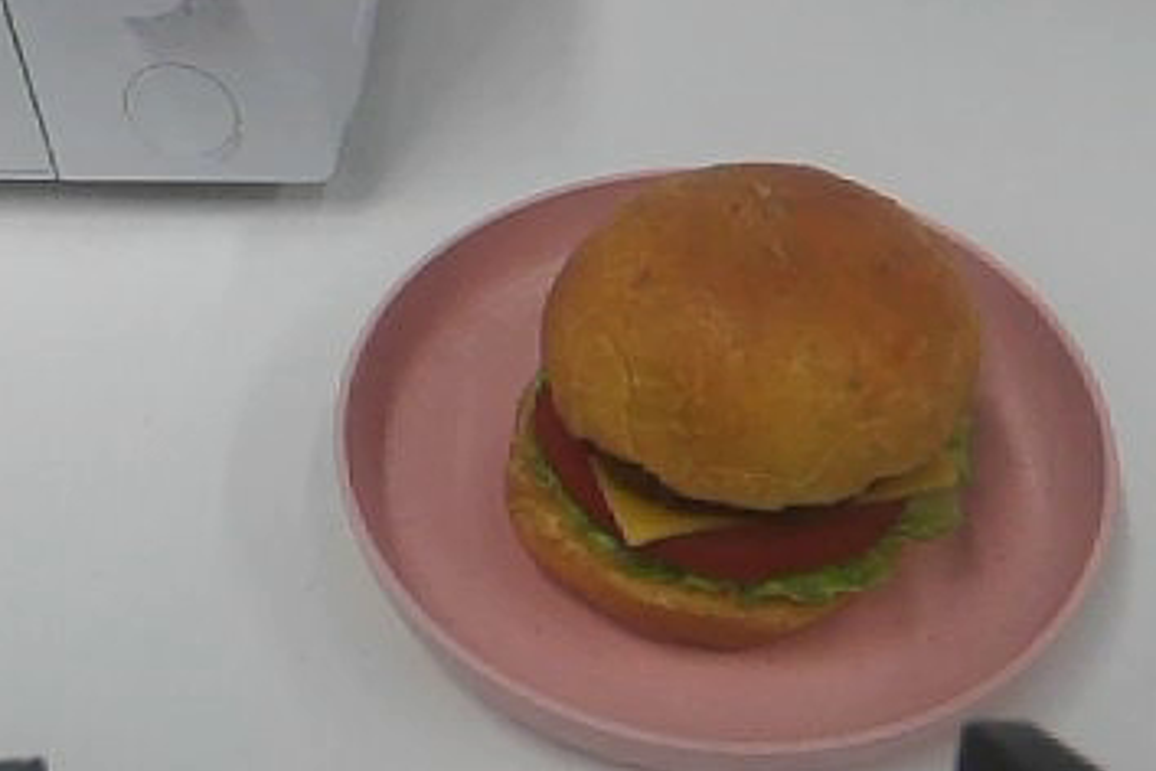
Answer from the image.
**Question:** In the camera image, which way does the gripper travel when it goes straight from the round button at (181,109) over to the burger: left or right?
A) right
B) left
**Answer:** A

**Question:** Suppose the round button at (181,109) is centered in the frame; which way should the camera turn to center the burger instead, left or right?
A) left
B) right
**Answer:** B

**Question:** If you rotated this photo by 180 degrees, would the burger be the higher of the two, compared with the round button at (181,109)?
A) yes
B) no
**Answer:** A

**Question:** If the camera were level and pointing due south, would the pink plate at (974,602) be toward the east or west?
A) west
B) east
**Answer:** A

